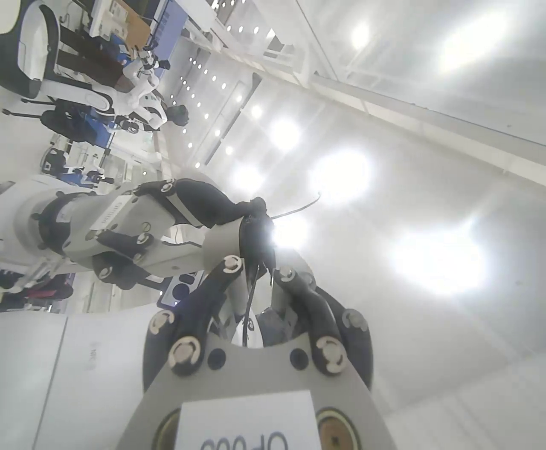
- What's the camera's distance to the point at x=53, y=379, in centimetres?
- It's 25.9cm away.
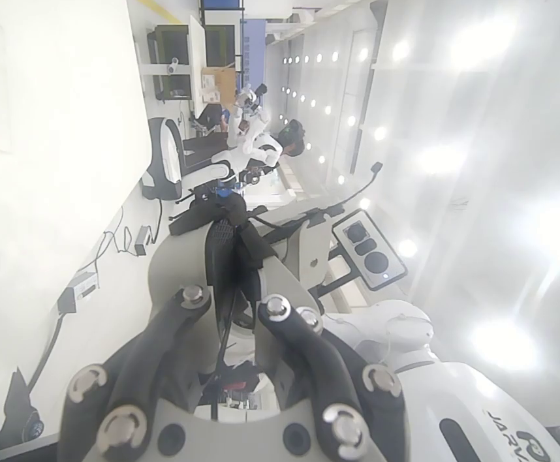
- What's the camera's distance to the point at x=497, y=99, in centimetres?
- It's 378.0cm away.
